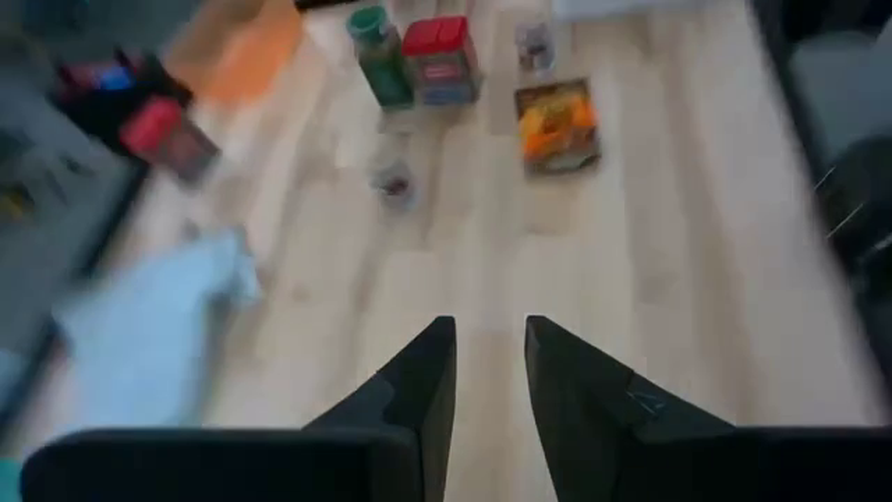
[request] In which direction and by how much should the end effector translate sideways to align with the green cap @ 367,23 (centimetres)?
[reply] left 9.5cm
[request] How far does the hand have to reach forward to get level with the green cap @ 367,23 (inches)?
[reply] 16.0in
